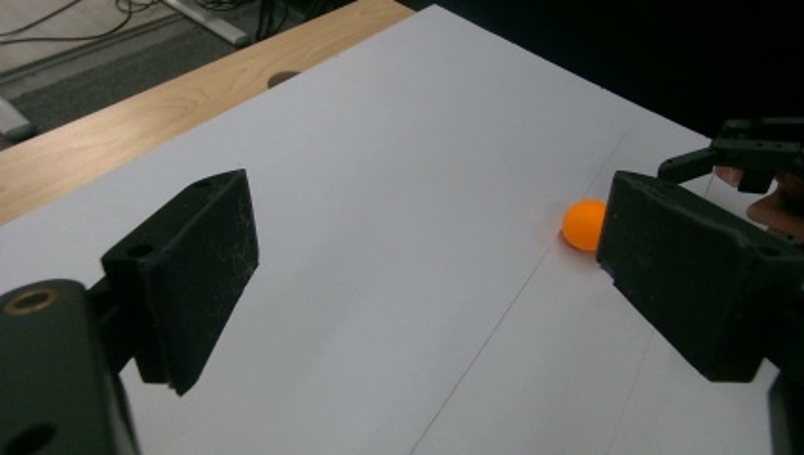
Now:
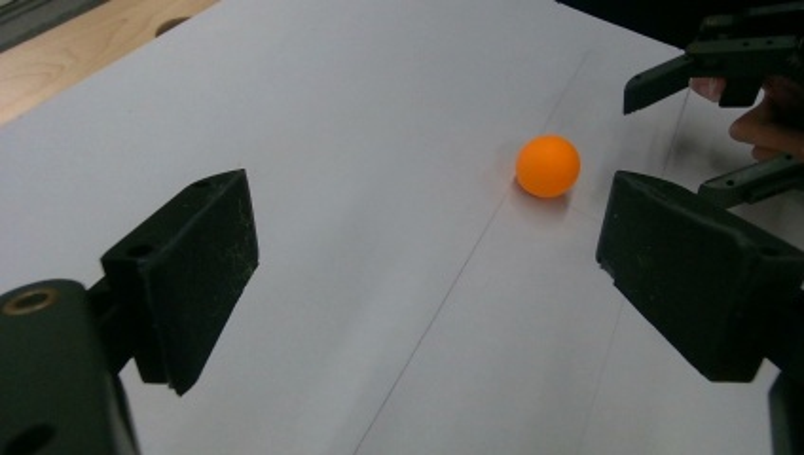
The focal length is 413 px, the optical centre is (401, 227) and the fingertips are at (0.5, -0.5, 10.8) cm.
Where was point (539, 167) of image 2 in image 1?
[582, 225]
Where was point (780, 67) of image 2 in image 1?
[788, 165]
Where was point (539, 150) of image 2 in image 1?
[582, 211]
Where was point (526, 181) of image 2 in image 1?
[570, 235]
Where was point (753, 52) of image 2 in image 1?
[766, 151]
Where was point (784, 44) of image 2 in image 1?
[791, 148]
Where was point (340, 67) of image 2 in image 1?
[418, 126]
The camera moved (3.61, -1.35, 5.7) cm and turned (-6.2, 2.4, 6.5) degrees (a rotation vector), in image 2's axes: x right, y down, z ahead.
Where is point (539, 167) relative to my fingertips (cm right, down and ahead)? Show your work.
Same point in image 1: (582, 225)
Lens distortion: small, but there's too little parallax to triangulate reliably
Depth ≈ 25.6 cm
Right of the camera = (x − centre x) × depth / focal length = (539 − 401) × 25.6 / 413 = 8.6 cm
Down from the camera = (y − centre y) × depth / focal length = (167 − 227) × 25.6 / 413 = -3.7 cm
Offset = (right, down, depth) − fingertips = (8.6, -3.7, 25.6) − (0.5, -0.5, 10.8) = (8.1, -3.2, 14.8) cm
Between the fingers? no
